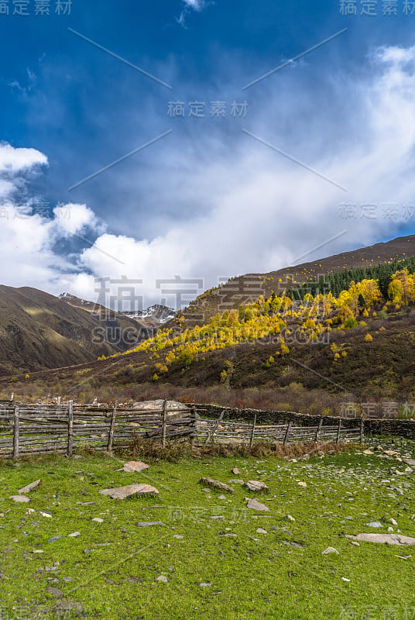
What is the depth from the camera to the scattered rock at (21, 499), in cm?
555.9
